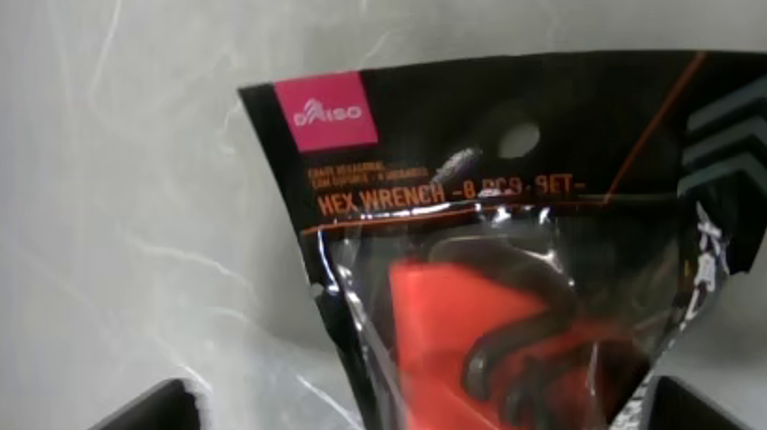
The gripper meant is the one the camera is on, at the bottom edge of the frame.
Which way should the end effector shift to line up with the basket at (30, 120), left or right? Left.
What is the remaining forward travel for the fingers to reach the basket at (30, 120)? 38 millimetres.
